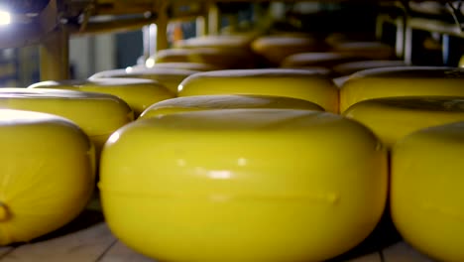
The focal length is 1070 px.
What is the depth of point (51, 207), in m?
1.74
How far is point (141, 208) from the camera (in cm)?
164.7
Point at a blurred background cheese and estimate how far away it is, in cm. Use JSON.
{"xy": [225, 104], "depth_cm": 192.3}
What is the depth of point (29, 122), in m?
1.74
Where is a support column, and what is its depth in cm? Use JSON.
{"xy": [56, 56], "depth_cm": 262.1}
